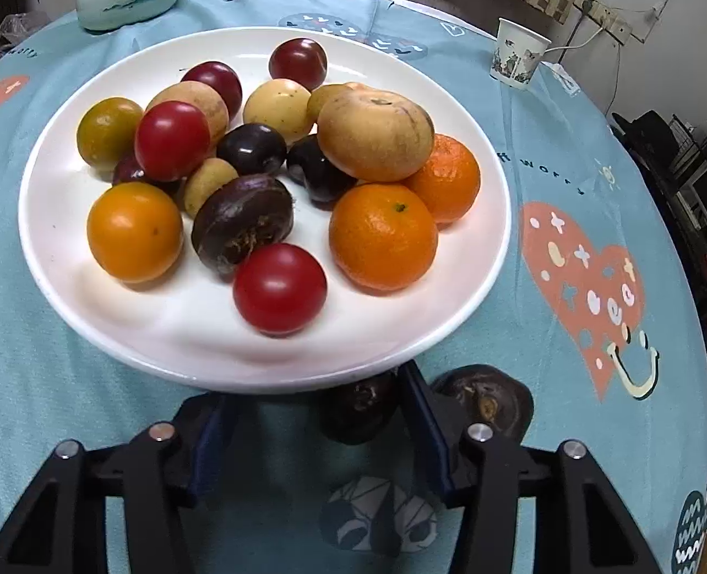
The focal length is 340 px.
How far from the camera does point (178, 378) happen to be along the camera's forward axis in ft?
0.273

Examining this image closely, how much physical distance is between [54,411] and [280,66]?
222mm

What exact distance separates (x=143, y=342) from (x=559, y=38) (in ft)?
4.085

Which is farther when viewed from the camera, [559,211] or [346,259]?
[559,211]

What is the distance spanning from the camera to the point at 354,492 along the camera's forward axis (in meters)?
0.109

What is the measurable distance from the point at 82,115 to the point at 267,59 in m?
0.136

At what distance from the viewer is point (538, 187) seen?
0.755 ft

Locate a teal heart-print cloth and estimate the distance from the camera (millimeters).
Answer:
(567,161), 272 millimeters

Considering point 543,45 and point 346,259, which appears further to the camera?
point 543,45

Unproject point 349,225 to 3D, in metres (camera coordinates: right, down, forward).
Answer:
(-0.001, -0.022, 0.122)

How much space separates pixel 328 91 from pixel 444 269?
3.93 inches

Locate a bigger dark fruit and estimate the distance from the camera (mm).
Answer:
[484,402], 119 mm

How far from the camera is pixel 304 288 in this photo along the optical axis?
0.356 feet

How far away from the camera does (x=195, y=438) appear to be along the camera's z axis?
0.244 ft

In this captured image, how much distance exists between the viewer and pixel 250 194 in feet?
0.340

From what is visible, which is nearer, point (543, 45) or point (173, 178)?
point (173, 178)

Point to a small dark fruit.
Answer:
(358, 408)

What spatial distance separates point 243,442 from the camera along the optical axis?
10.8cm

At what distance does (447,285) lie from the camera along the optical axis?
5.39 inches

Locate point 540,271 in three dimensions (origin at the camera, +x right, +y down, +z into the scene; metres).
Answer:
(0.115, -0.009, 0.185)

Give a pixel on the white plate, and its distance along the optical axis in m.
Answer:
(60, 271), 0.092 m
